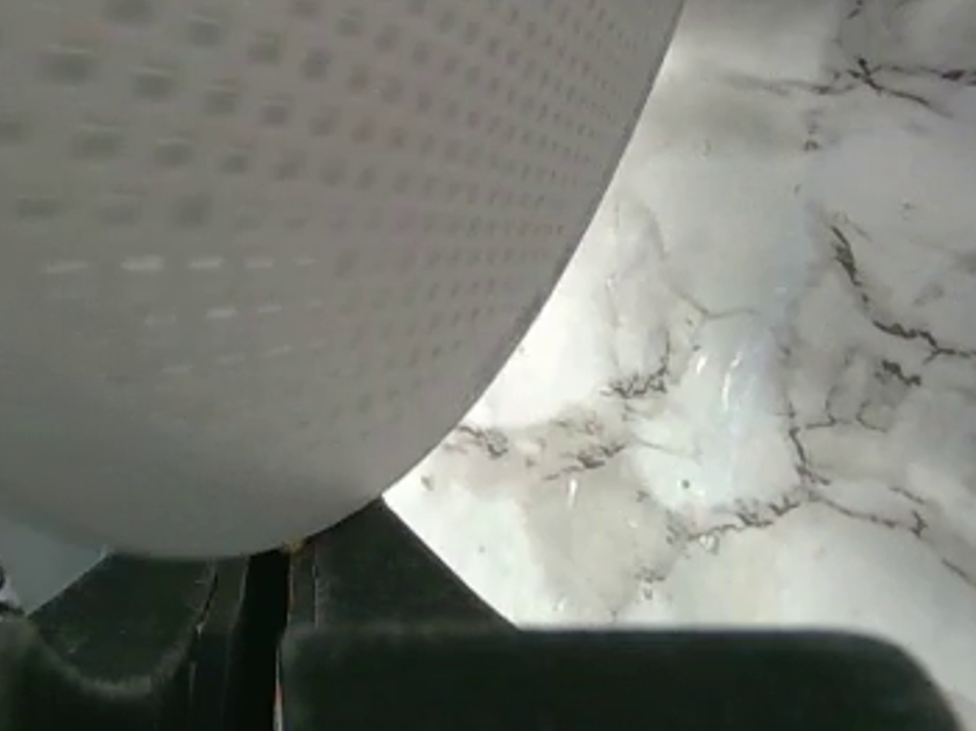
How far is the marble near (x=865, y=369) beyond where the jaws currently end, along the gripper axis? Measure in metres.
0.025
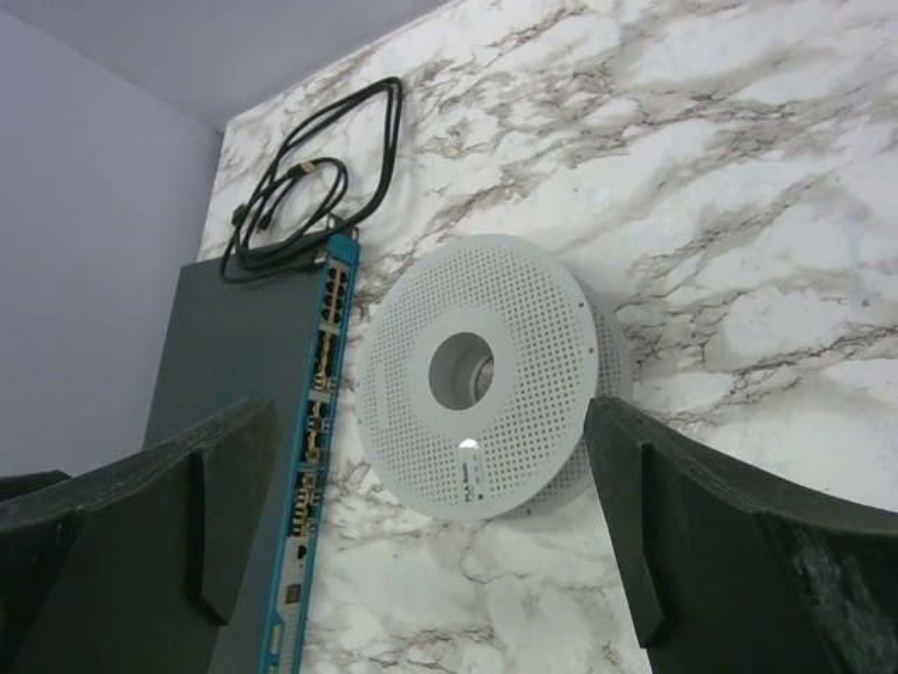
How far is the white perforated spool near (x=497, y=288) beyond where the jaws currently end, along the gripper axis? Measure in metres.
0.190
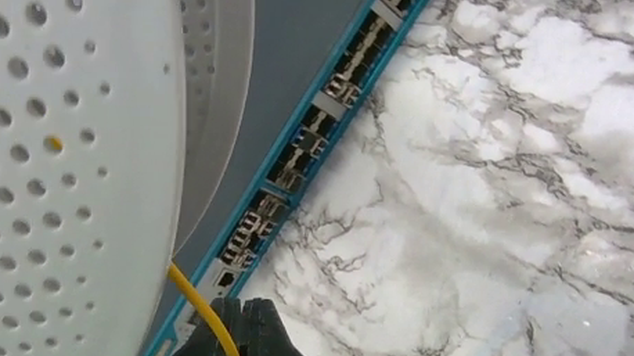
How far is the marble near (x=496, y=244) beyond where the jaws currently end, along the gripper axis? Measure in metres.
0.090
